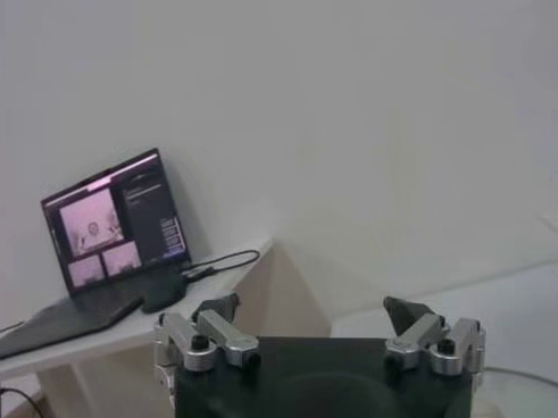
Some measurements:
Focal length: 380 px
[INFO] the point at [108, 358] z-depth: 38 inches
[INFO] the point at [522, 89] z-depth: 24 inches
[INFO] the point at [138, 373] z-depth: 37 inches
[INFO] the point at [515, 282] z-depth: 24 inches
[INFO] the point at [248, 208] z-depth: 31 inches
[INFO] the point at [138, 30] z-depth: 31 inches
